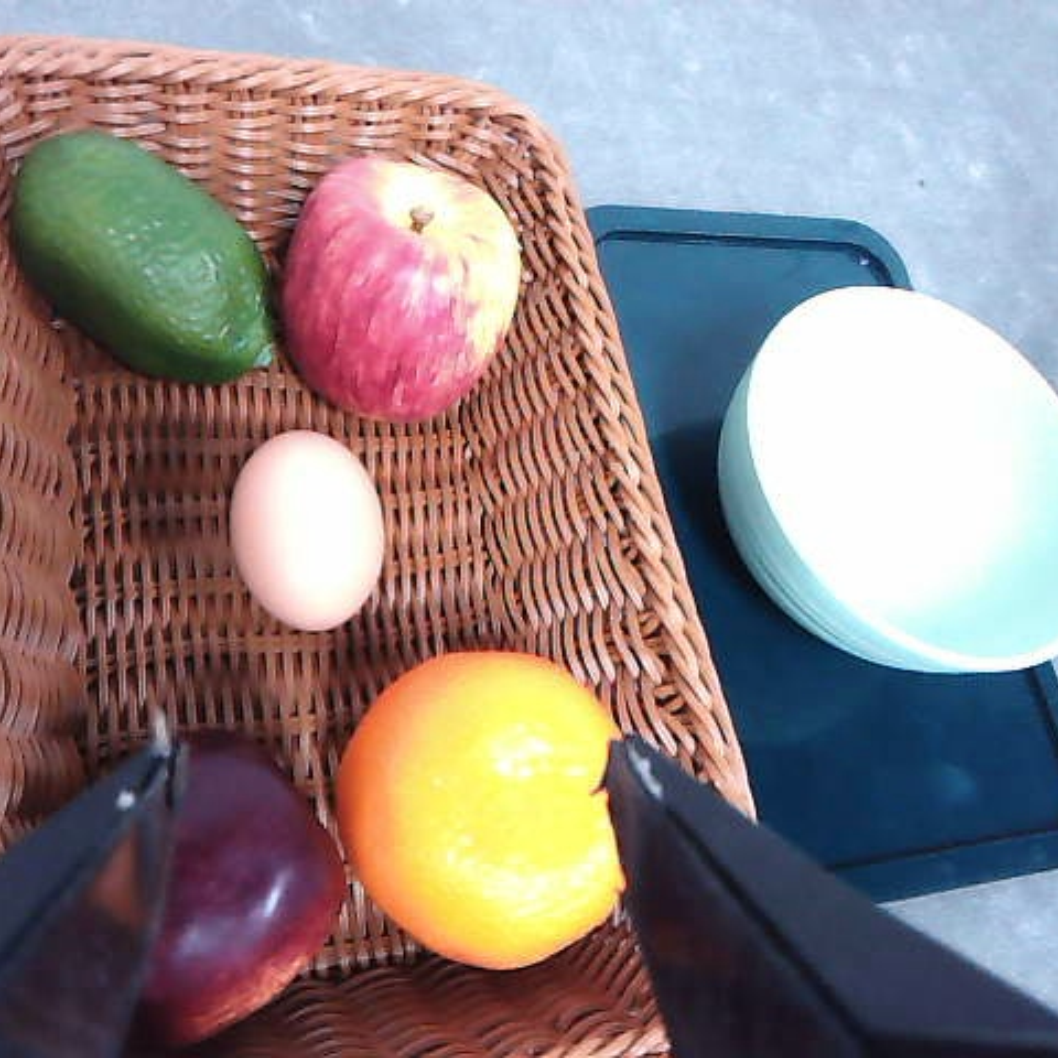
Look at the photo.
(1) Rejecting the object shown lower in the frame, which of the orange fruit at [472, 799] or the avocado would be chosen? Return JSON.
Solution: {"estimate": "the avocado"}
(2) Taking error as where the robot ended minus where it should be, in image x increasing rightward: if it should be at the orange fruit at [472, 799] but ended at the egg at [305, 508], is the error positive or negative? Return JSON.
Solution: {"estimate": "negative"}
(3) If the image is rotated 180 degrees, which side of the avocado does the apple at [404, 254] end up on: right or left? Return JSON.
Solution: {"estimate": "left"}
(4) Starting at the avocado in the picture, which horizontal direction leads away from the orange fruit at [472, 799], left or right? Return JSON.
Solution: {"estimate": "left"}
